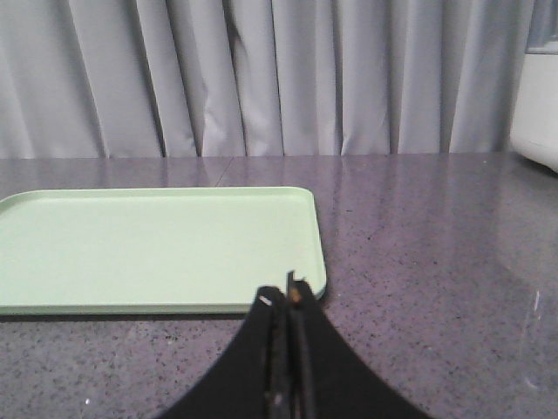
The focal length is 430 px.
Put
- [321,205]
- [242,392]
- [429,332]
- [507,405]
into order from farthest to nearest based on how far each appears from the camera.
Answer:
[321,205] → [429,332] → [507,405] → [242,392]

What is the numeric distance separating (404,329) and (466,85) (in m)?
0.545

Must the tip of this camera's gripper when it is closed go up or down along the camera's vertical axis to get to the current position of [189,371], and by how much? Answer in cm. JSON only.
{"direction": "down", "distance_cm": 6.9}

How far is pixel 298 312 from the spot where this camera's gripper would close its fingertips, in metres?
0.022

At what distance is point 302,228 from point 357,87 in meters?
0.353

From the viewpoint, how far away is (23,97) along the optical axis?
0.755 metres

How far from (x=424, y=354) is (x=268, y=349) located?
214mm

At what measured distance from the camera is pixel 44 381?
9.86 inches

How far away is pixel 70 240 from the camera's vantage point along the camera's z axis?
1.413 ft

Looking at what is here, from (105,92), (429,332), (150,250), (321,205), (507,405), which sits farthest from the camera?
(105,92)

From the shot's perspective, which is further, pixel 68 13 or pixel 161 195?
pixel 68 13

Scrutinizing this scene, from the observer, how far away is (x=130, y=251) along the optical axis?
40.2 cm

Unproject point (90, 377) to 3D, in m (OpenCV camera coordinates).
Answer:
(-0.108, 0.104, 0.252)

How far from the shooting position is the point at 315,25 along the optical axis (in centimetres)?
68.3

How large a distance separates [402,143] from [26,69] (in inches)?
25.78

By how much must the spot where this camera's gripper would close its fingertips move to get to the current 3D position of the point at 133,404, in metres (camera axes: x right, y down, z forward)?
(-0.079, 0.078, 0.116)

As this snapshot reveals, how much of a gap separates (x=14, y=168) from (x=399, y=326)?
70.2cm

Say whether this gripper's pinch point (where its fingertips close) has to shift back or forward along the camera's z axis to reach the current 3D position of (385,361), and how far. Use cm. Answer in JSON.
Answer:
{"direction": "forward", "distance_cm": 14.1}

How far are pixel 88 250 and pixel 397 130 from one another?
21.16 inches

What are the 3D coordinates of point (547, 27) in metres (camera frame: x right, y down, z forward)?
(0.401, -0.254, 0.640)

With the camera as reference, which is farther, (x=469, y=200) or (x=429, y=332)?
(x=469, y=200)

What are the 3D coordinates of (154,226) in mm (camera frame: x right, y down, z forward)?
(-129, 29, 458)

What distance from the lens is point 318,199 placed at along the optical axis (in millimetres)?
537

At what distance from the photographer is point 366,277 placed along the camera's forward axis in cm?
35.2

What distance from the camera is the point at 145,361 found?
26.4cm

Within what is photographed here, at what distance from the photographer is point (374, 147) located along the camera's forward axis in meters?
0.750
